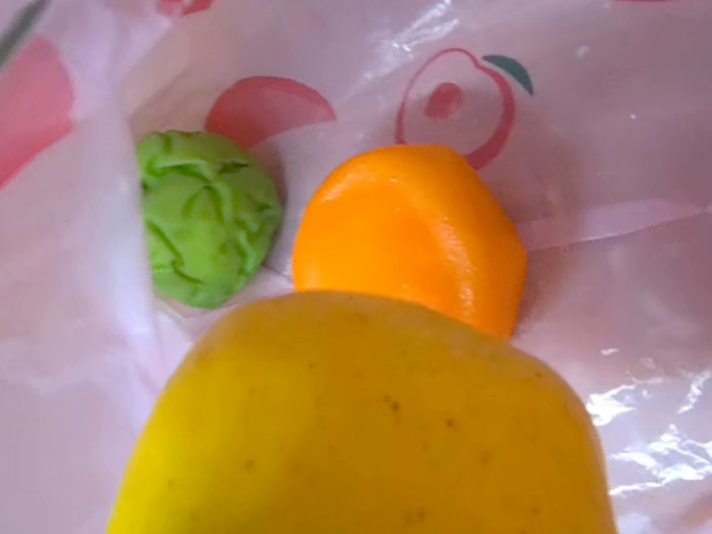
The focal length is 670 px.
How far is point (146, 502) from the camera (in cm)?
8.0
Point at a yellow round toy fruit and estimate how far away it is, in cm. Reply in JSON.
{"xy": [356, 525], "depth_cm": 7.2}
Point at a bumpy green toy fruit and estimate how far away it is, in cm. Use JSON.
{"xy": [209, 218], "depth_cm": 25.2}
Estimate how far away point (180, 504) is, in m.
0.08
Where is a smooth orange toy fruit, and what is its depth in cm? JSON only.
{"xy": [414, 236], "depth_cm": 20.0}
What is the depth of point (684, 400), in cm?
18.9
